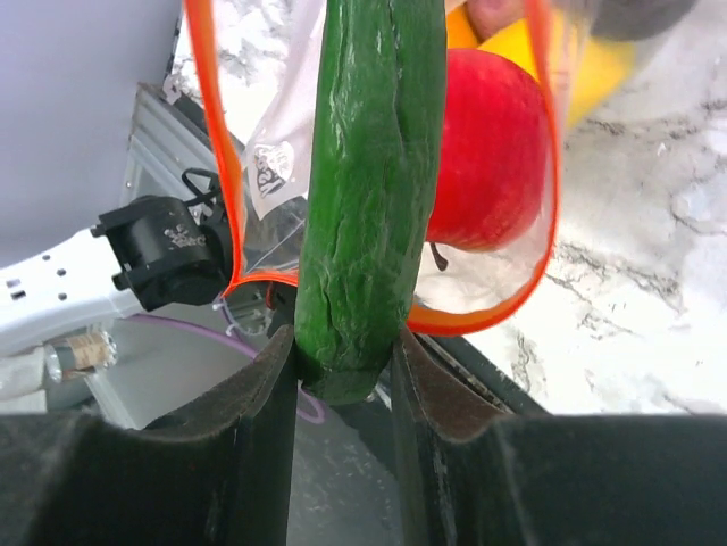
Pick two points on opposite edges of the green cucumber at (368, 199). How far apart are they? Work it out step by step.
Real span ~ 3.0 cm
Edges: (309, 194), (432, 206)
Span in the image = sqrt((432 - 309)**2 + (206 - 194)**2) = 124 px
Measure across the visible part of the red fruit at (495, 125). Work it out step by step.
Real span ~ 6.7 cm
Edges: (481, 251), (503, 58)
Span in the image = sqrt((503 - 481)**2 + (251 - 58)**2) = 194 px
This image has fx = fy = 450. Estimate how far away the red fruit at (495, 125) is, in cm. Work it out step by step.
Distance from the camera = focal length * real span / span in the image = 450 * 6.7 / 194 = 15.5 cm
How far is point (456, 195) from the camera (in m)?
0.144
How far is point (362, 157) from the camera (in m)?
0.097
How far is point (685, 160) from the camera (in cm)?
23.8
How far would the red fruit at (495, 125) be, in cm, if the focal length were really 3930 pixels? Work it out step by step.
Distance from the camera = focal length * real span / span in the image = 3930 * 6.7 / 194 = 135.7 cm
